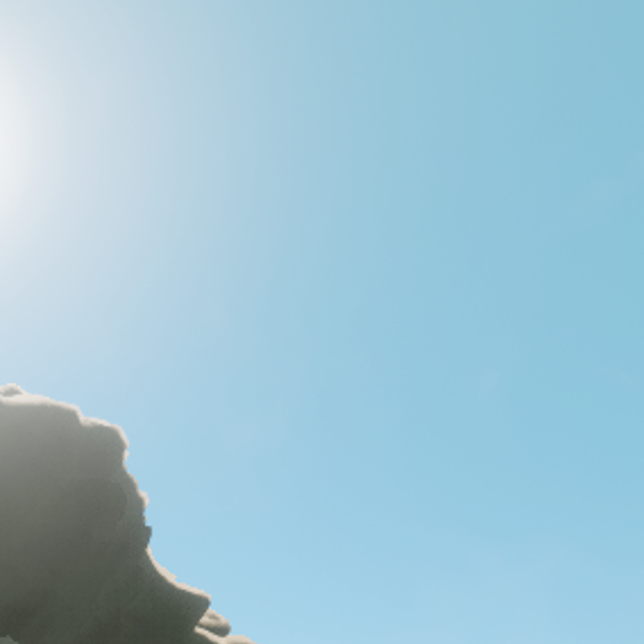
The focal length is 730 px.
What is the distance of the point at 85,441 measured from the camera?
133ft

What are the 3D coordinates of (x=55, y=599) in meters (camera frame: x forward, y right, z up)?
(34.39, -13.90, -14.61)

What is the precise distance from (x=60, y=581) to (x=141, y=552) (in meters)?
9.34

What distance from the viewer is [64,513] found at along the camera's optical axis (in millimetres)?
35231

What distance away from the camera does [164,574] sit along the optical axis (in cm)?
4731

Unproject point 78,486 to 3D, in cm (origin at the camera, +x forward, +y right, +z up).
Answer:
(3702, -1327, -909)

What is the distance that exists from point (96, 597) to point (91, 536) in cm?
419

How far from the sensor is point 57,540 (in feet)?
113

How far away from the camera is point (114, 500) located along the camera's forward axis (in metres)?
39.0

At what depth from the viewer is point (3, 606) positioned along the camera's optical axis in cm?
3168

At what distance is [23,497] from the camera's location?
3302 centimetres

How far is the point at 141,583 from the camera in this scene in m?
43.1

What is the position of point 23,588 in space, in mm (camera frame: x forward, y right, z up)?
(32952, -14969, -13460)

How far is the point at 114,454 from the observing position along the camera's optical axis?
42.7 m
